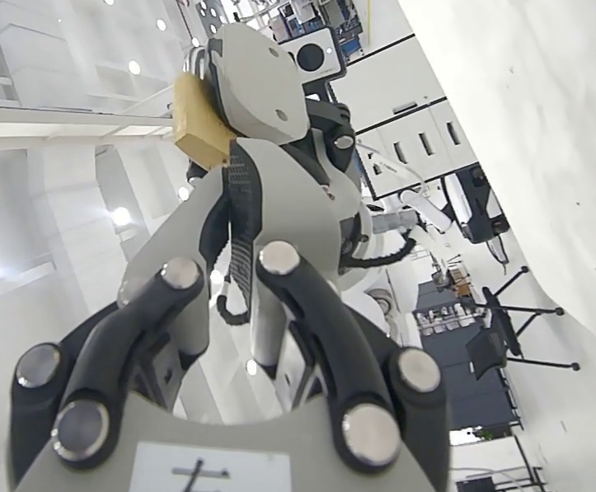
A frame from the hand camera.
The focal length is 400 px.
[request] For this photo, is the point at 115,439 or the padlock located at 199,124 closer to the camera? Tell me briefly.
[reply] The point at 115,439 is closer to the camera.
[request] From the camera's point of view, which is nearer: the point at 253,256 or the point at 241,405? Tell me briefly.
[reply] Pretty sure it's the point at 253,256.
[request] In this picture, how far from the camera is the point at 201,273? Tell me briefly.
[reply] It's 96 mm away.
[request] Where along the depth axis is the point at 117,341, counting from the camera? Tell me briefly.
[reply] It's 77 mm away.
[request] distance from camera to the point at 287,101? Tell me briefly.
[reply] Around 194 mm.
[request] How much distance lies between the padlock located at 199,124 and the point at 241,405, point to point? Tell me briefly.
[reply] That's roughly 5606 mm.
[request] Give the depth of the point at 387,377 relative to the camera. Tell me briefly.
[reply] Roughly 88 mm.
